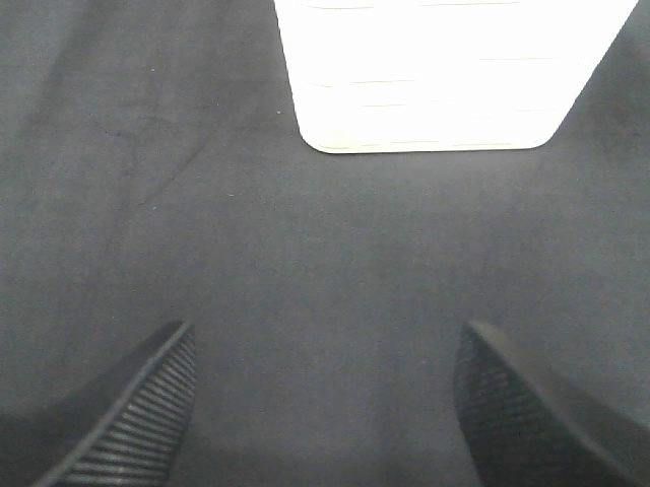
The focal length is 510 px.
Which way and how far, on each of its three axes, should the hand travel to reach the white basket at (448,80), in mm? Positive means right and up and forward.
[90, 40, 260]
